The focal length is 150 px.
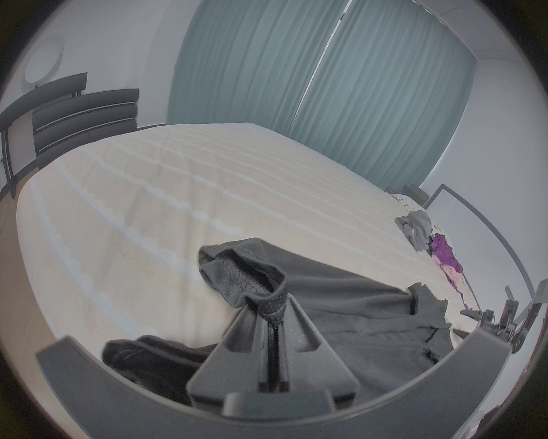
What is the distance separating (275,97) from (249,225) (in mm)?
1590

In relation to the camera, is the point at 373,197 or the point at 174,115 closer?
the point at 373,197

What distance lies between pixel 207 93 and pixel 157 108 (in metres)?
0.666

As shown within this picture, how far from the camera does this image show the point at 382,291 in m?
0.191

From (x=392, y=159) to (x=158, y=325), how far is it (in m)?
1.989

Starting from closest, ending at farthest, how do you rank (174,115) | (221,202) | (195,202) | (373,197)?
(195,202), (221,202), (373,197), (174,115)

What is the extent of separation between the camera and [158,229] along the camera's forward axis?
0.150 metres

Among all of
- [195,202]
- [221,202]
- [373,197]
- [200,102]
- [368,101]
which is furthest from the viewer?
[200,102]

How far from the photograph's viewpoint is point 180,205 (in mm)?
189

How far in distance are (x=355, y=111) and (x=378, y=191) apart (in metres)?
0.833

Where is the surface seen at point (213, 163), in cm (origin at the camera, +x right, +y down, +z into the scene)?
(-14.0, -13.2, 31.8)

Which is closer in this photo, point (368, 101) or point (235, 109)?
point (368, 101)

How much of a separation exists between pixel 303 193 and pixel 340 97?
56.04 inches

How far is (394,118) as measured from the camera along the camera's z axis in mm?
1030

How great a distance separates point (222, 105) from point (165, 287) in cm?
188.8

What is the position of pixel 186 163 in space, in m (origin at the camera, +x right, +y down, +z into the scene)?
(-0.184, -0.119, 0.276)

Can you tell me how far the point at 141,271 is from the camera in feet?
0.360

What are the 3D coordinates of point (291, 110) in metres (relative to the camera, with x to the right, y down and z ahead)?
(0.181, -1.092, 1.262)

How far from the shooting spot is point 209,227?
7.28 inches

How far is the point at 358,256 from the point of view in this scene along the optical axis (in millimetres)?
261

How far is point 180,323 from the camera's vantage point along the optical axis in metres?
0.097

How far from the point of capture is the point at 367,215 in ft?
1.506

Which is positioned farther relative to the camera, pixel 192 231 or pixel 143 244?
pixel 192 231
